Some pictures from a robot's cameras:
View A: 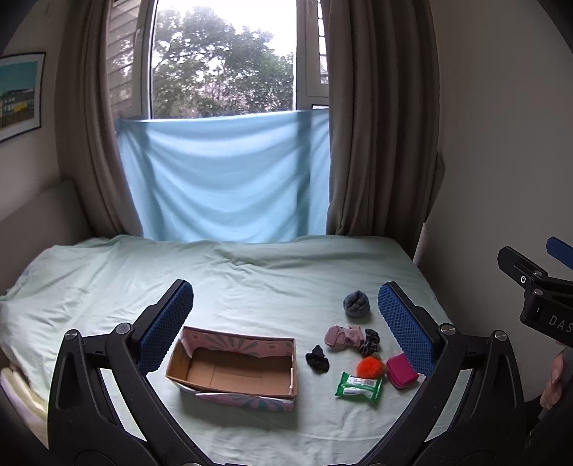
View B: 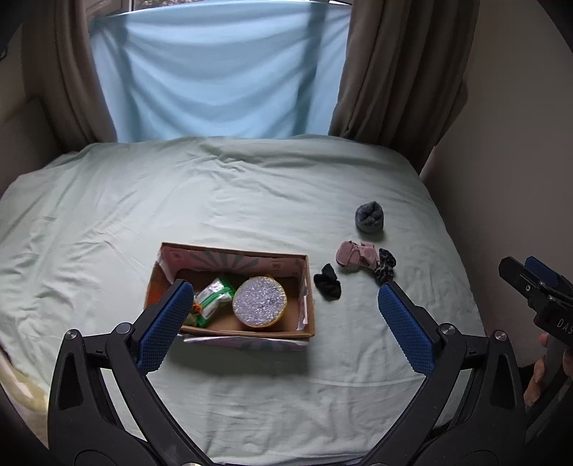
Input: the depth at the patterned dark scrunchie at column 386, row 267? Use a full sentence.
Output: Along the camera's viewing axis, the patterned dark scrunchie at column 386, row 267 is 547 mm out.
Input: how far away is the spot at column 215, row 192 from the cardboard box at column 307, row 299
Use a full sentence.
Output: The spot at column 215, row 192 lies at a distance from the cardboard box at column 307, row 299 of about 470 mm.
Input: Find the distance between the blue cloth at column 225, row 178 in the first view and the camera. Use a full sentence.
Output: From the lens, the blue cloth at column 225, row 178 in the first view is about 1127 mm away.
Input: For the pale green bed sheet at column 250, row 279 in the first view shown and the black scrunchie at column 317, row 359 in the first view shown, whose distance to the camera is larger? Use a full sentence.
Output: Checking the pale green bed sheet at column 250, row 279 in the first view shown against the black scrunchie at column 317, row 359 in the first view shown, the farther from the camera turns out to be the pale green bed sheet.
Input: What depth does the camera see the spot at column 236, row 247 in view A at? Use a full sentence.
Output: Relative to the camera, the spot at column 236, row 247 in view A sits at a depth of 1008 mm.
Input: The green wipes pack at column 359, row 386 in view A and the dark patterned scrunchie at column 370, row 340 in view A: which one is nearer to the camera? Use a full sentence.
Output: Between the dark patterned scrunchie at column 370, row 340 in view A and the green wipes pack at column 359, row 386 in view A, the nearer to the camera turns out to be the green wipes pack.
